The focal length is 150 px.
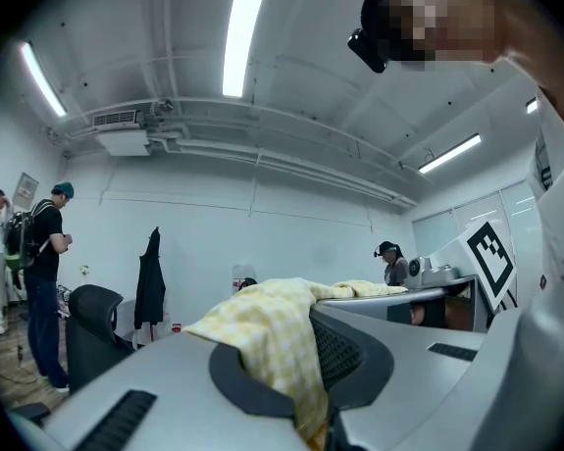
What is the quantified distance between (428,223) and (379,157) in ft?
6.099

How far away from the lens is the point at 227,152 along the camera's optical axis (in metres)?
1.816

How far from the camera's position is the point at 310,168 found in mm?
2076

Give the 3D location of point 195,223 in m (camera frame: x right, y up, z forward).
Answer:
(-1.168, 0.039, 1.865)

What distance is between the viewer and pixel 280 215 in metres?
2.242

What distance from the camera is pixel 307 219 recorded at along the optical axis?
235.7 cm

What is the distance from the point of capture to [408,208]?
2.972 m

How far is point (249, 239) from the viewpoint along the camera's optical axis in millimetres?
2006

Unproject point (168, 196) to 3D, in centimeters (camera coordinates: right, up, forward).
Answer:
(-164.2, 42.7, 185.1)

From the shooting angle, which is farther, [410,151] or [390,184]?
[390,184]

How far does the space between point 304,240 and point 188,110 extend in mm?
2724

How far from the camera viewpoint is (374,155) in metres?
2.737

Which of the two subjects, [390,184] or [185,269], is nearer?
[185,269]

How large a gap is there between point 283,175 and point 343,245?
160.0 centimetres

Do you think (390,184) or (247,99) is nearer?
(247,99)

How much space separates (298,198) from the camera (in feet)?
7.980

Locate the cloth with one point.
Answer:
(272,326)

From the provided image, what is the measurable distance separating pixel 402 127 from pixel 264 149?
2.578 meters
